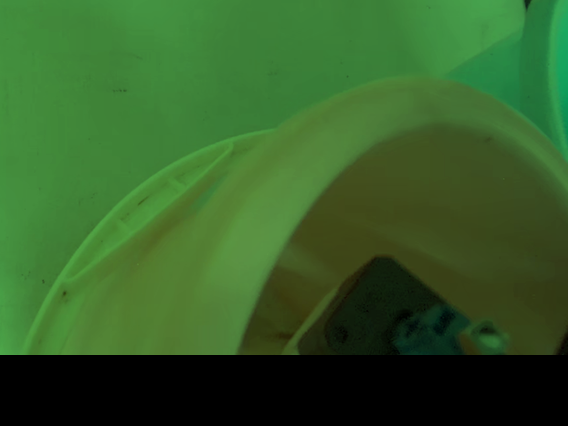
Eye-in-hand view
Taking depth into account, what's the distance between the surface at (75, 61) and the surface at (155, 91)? 6.4 cm
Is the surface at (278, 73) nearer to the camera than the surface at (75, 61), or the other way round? the surface at (75, 61)
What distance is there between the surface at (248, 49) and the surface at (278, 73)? 3.2 cm
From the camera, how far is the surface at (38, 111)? 27.3 cm
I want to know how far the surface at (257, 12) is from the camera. 40.7 cm
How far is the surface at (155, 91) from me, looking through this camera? 33.0 cm
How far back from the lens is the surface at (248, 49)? 39.2 cm
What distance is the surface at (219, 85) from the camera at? 36.6 cm
